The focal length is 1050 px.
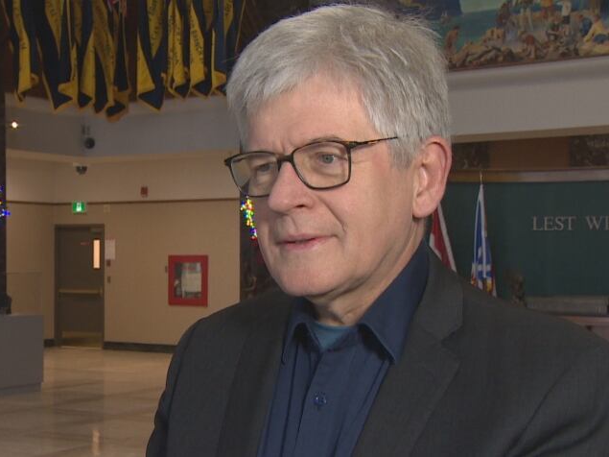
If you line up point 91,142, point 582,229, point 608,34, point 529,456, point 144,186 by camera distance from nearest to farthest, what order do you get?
1. point 529,456
2. point 608,34
3. point 582,229
4. point 91,142
5. point 144,186

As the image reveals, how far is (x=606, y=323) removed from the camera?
10.9 m

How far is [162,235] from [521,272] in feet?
25.7

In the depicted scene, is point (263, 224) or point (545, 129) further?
point (545, 129)

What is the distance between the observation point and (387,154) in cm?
150

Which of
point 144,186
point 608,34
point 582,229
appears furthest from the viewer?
point 144,186

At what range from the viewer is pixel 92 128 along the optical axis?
53.2 ft

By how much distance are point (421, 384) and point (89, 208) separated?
18957 mm

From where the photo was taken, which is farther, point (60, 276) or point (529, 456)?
point (60, 276)

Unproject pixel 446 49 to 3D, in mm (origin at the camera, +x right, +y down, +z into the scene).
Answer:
(1616, -2036, 11878)

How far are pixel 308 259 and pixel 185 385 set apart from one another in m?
0.41

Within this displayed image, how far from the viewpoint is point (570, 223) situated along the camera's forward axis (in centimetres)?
1302

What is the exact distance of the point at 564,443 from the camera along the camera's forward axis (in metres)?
1.41

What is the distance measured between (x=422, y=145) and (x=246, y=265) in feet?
42.2

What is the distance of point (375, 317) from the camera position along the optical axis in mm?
1579

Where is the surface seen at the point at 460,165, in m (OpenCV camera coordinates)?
(2.03, -0.82, 13.54)

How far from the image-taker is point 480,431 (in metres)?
1.44

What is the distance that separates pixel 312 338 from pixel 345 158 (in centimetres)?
34

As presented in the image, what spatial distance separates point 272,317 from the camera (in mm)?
1815

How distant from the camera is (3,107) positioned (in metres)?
14.4

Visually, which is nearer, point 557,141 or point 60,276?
point 557,141

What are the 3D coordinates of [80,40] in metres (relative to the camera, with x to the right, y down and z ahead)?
(-3.02, -2.53, 14.15)

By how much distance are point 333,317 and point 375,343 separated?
8 centimetres
